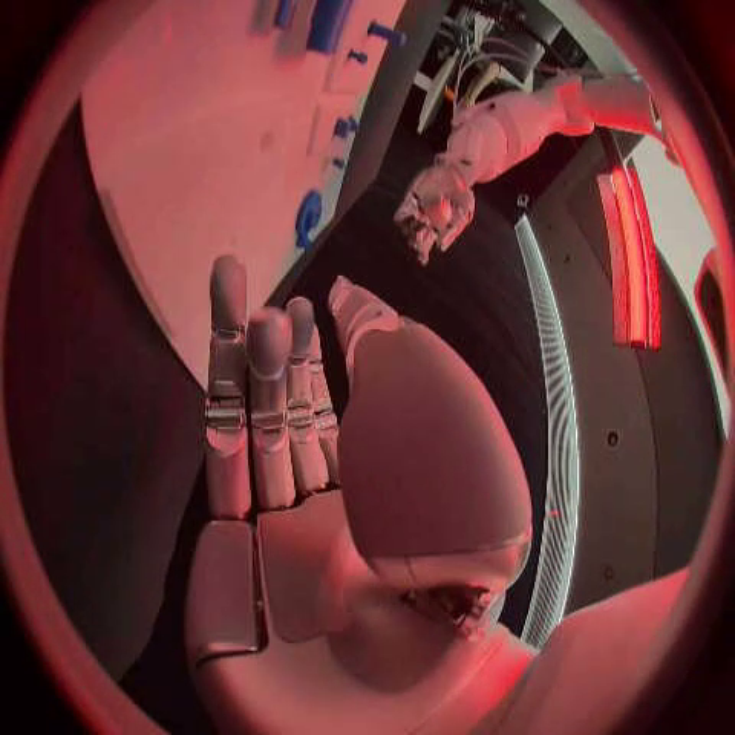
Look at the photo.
Guess how far point x=219, y=166 is from the lens.
0.100 metres
I need to know which of point x=195, y=291 and point x=268, y=176 is farther from the camera.
point x=268, y=176
Looking at this photo, what's the depth of point x=250, y=163?
0.127 metres
How far away from the viewer does point x=224, y=228 sit?
0.139 metres
How far back from the lens is point x=189, y=305?
0.135 metres
